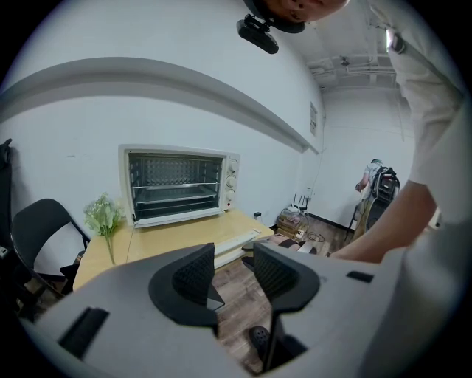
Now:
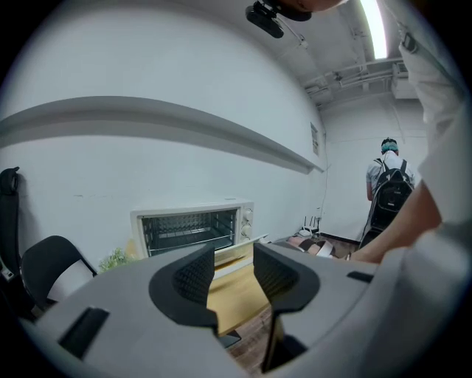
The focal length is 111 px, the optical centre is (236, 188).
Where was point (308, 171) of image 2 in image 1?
[303, 150]
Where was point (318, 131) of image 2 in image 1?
[318, 112]
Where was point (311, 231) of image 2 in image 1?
[299, 208]
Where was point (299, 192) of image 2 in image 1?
[292, 169]
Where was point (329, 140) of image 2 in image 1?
[328, 123]
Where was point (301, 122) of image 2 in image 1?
[301, 99]
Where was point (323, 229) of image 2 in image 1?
[311, 210]
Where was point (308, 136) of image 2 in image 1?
[307, 115]
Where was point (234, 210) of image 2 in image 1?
[220, 159]
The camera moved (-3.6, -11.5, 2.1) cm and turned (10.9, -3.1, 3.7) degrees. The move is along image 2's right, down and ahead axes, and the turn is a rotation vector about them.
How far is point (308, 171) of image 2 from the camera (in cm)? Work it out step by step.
Same point in image 1: (303, 150)
Lens distortion: too large to triangulate
Depth by eye ≈ 186.5 cm
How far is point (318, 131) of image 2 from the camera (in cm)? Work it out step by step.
Same point in image 1: (318, 112)
Lens distortion: too large to triangulate
Depth by eye ≈ 193.7 cm
